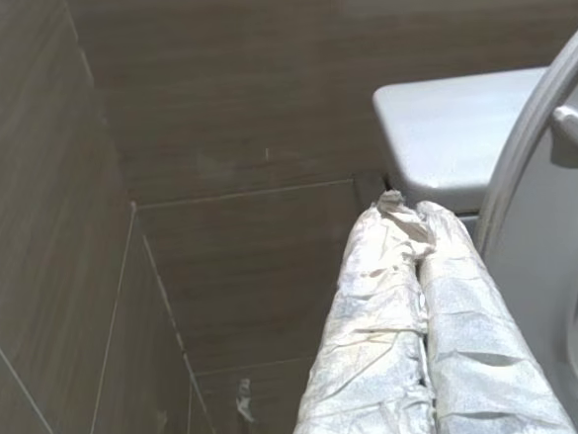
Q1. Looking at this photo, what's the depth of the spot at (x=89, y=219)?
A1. About 24.5 inches

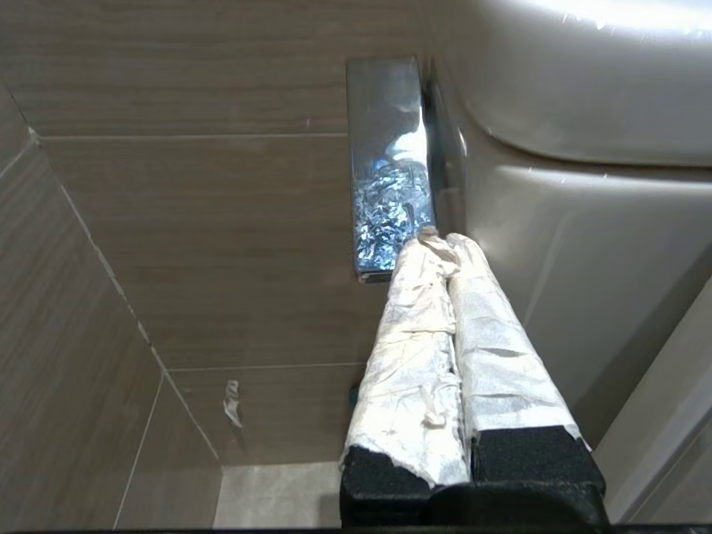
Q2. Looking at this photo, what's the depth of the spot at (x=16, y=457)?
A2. About 14.4 inches

